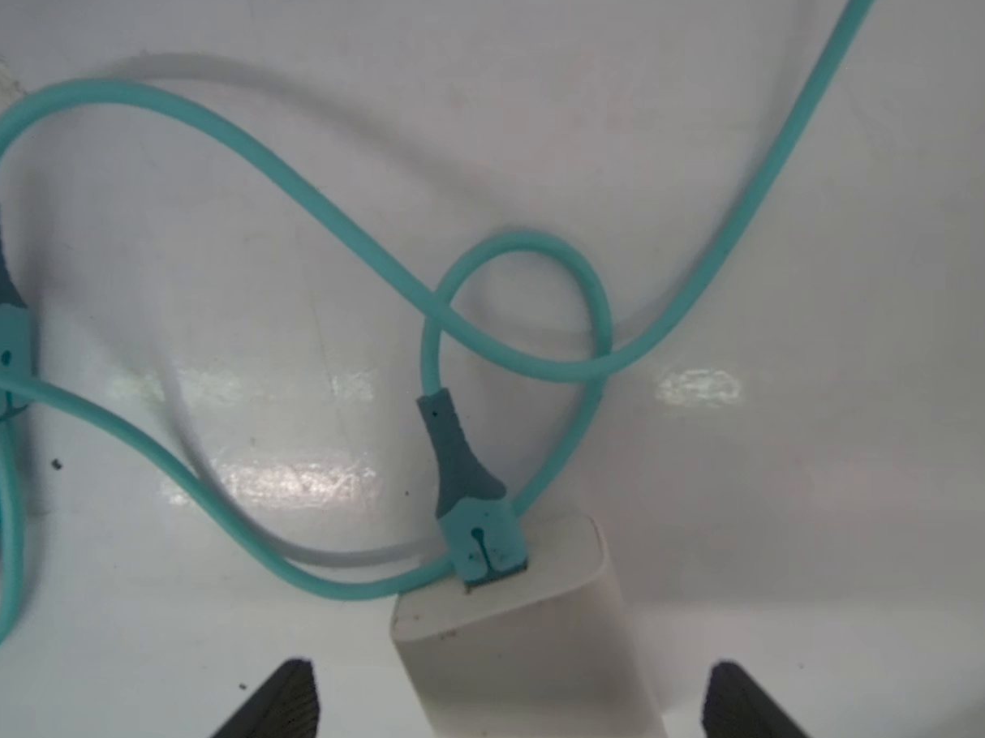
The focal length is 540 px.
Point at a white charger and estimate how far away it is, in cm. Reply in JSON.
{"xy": [534, 710], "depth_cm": 10.5}
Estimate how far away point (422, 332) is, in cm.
11.4
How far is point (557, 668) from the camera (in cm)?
10.3
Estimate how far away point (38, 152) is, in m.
0.105
